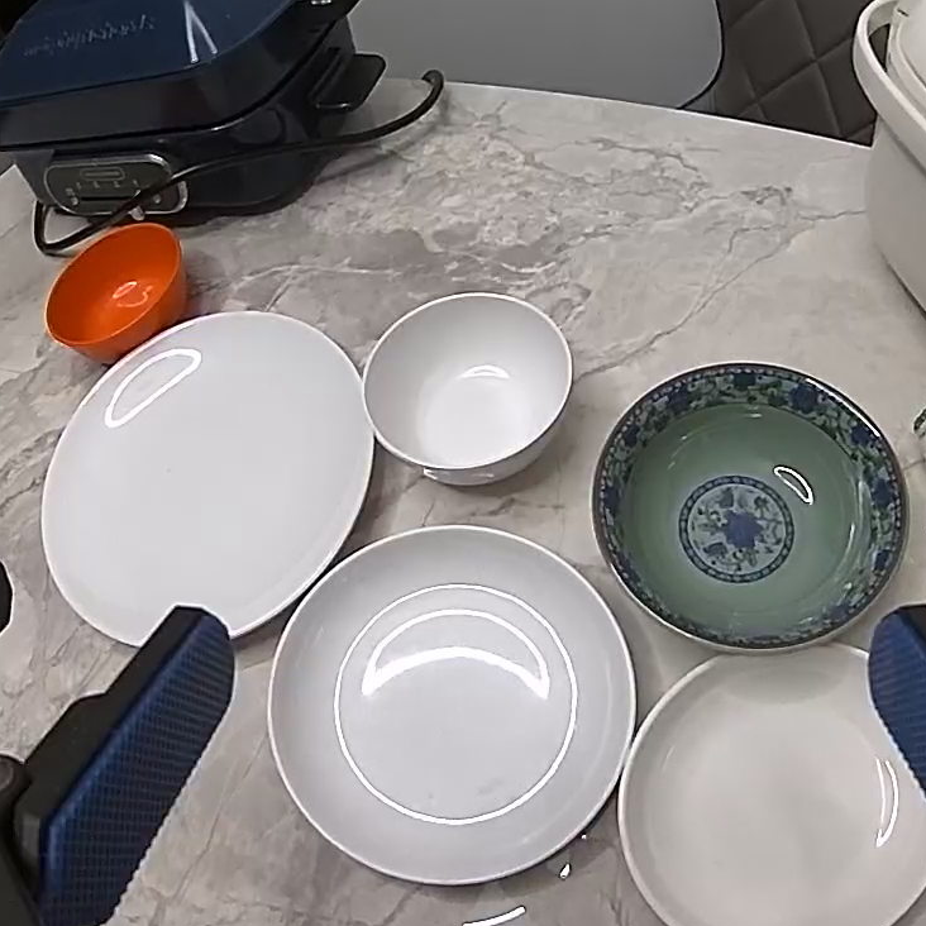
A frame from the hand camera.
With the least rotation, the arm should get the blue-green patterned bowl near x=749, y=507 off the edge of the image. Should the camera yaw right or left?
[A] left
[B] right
A
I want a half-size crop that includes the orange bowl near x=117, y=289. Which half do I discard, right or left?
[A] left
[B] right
B
